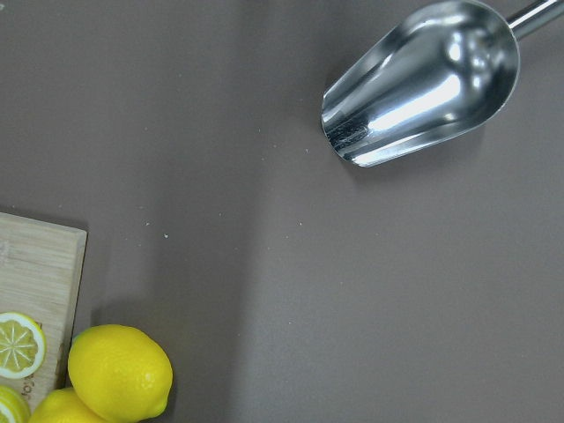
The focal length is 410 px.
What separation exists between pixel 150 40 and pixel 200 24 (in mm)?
46

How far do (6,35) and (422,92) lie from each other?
361 mm

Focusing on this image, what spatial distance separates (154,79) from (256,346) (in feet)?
0.82

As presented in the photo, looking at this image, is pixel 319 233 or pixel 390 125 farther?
pixel 319 233

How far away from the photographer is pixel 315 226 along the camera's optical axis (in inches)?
13.78

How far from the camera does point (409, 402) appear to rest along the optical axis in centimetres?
35.3

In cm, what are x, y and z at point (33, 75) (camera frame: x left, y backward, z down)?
(22.1, -35.9, -11.9)

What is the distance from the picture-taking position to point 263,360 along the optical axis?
1.177 ft

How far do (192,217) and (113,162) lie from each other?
0.279 feet

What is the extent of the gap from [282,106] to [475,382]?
288mm

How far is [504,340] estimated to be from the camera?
1.133ft

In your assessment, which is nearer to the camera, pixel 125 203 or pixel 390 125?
pixel 390 125

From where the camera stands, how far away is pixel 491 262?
0.34 m

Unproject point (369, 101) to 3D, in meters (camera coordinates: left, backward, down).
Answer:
(-0.069, -0.323, -0.086)

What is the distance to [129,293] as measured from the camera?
0.36 m

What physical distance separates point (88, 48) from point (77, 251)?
17.7cm

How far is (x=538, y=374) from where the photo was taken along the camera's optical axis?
13.59 inches

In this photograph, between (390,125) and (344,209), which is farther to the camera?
(344,209)

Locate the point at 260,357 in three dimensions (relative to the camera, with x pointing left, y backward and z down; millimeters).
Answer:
(20, -359, 130)

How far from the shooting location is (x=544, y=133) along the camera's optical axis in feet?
1.10

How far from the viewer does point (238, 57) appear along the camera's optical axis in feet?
1.14
